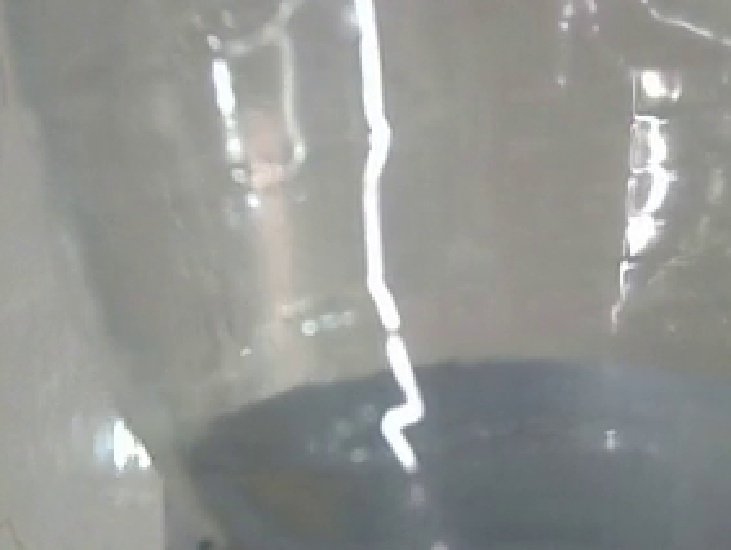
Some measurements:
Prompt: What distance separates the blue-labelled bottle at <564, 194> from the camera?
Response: 16.8 cm

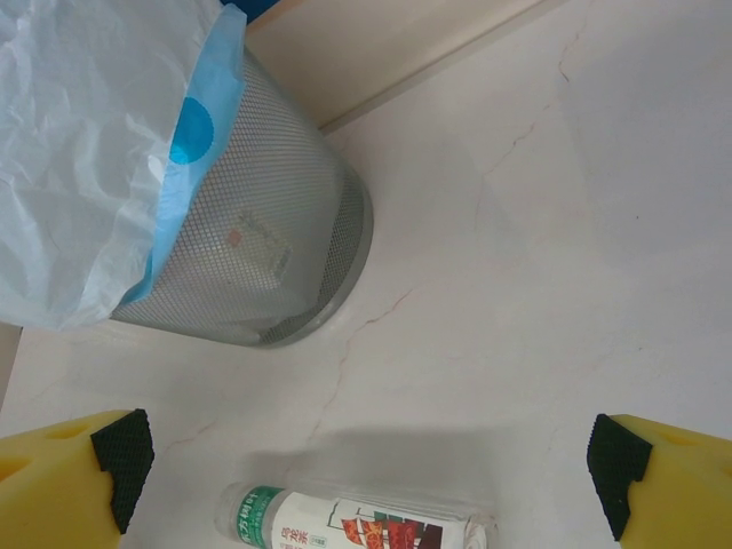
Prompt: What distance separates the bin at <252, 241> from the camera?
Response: 31.2 cm

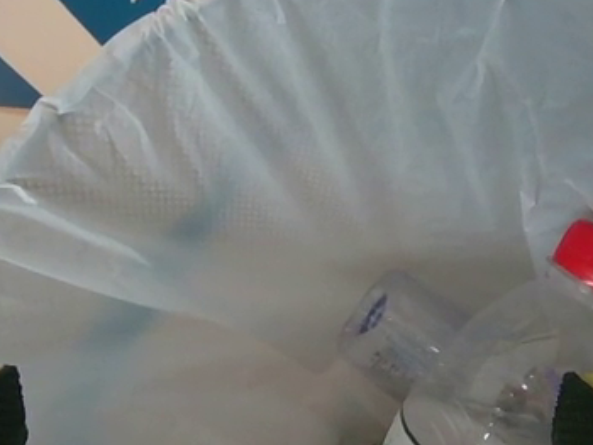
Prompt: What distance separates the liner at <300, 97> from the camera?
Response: 24.9 cm

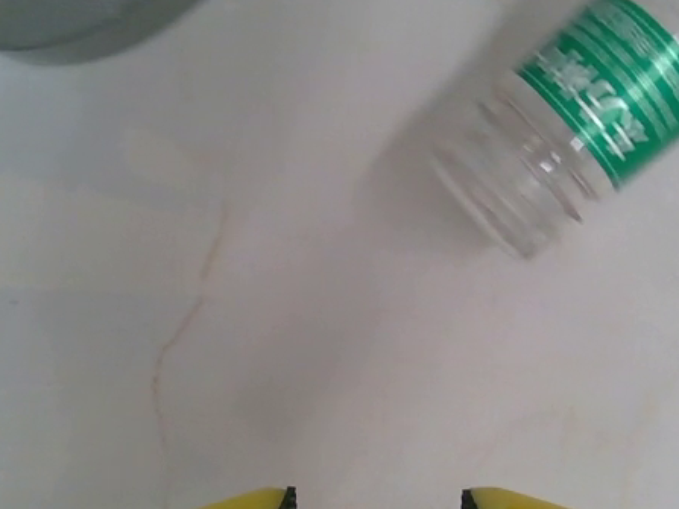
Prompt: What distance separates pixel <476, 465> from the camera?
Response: 18.0 cm

